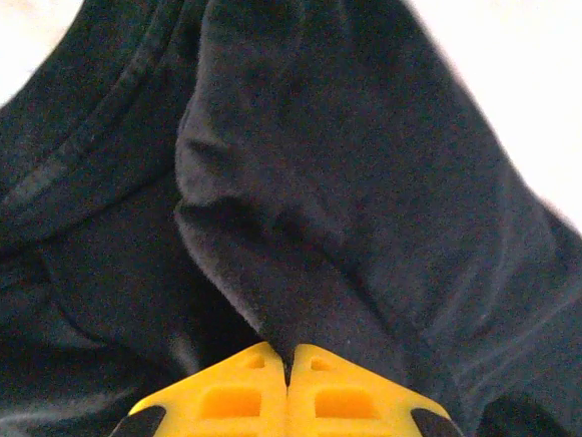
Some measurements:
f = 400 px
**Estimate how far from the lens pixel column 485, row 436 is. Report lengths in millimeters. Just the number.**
225

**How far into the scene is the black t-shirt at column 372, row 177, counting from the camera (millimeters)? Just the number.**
163

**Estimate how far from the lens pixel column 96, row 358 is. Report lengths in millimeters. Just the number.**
130

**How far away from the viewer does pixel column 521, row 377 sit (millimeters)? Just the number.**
233

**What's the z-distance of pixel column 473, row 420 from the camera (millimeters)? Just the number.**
215

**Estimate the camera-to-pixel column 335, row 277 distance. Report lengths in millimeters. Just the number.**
159

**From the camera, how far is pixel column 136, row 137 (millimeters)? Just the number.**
132

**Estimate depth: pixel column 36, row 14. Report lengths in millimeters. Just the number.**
119

